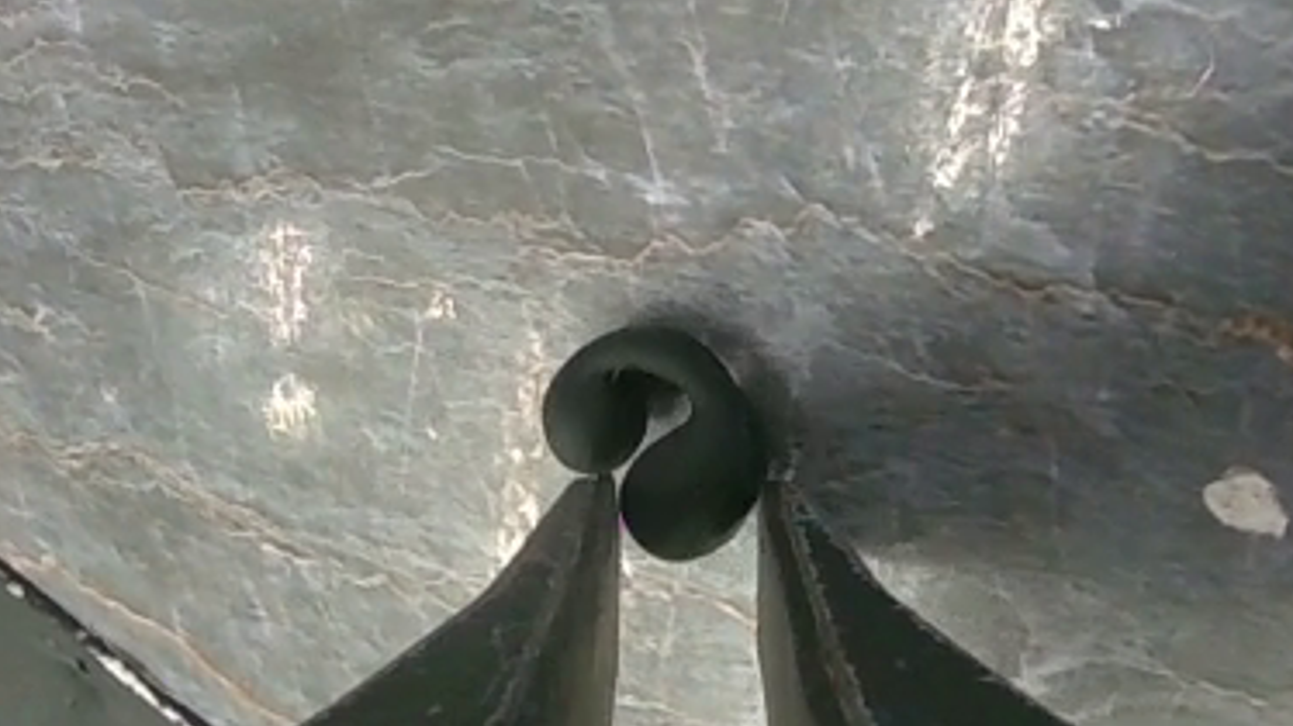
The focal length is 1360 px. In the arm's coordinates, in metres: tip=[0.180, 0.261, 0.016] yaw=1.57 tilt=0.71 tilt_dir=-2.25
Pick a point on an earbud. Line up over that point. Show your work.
Earbud: pixel (655, 440)
Going straight down, the gripper lands at: (692, 509)
Offset right in the picture ≈ -0.009 m
Offset up in the picture ≈ 0.003 m
Picture right, in the arm's axes = (cos(yaw), sin(yaw)) = (cos(1.57), sin(1.57)) = (0.001, 1.000)
Picture up, in the arm's axes = (-sin(yaw), cos(yaw)) = (-1.000, 0.001)
Move = offset right * picture right + offset up * picture up = -0.009 * (0.001, 1.000) + 0.003 * (-1.000, 0.001) = (-0.003, -0.009) m
Goal = tip + move = (0.180, 0.261) + (-0.003, -0.009) = (0.177, 0.252) m
Length of the move = sqrt((-0.003)^2 + (-0.009)^2) = 0.009 m
Lined up before moving (within 0.02 m)? 0.009 < 0.02, so yes
